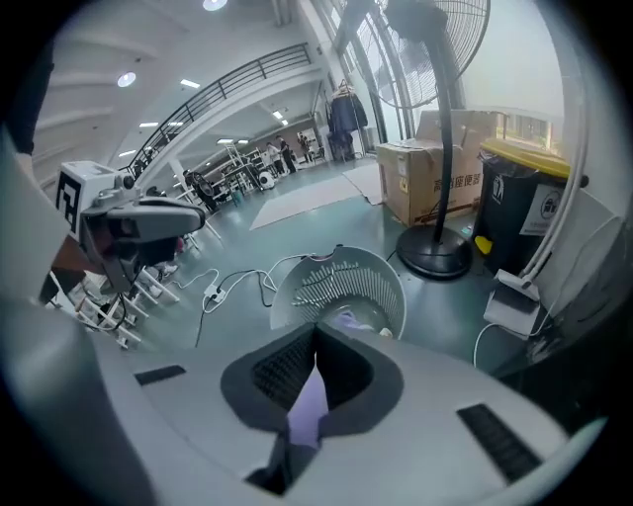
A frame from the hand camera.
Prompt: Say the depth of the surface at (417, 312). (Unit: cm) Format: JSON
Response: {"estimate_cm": 49.8}

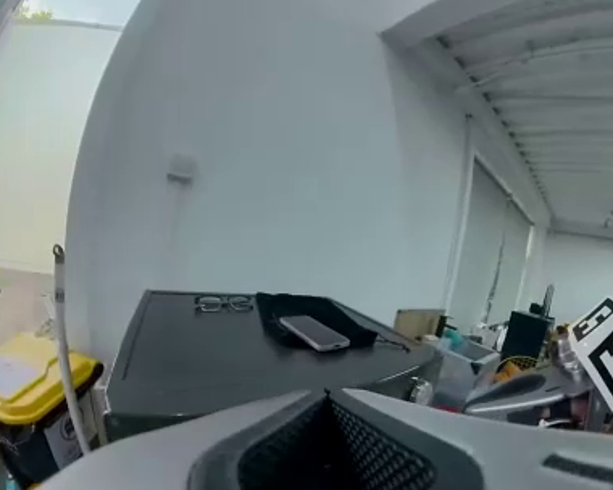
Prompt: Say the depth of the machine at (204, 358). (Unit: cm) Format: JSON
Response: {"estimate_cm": 32.5}

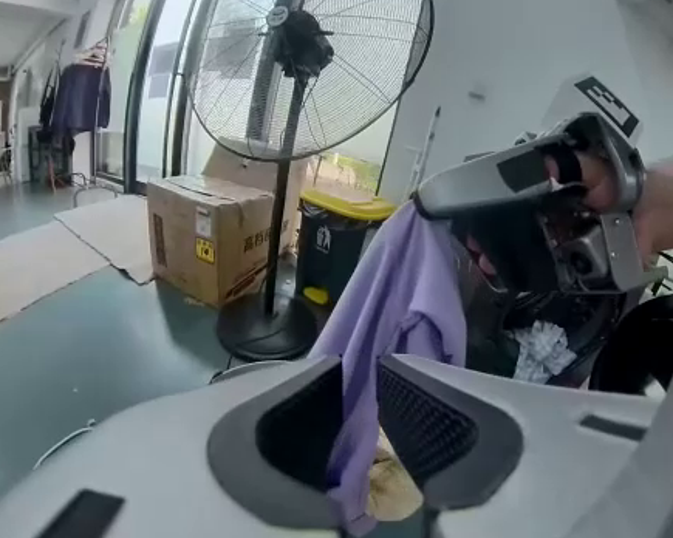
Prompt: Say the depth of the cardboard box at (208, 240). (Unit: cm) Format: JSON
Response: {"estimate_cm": 83.8}

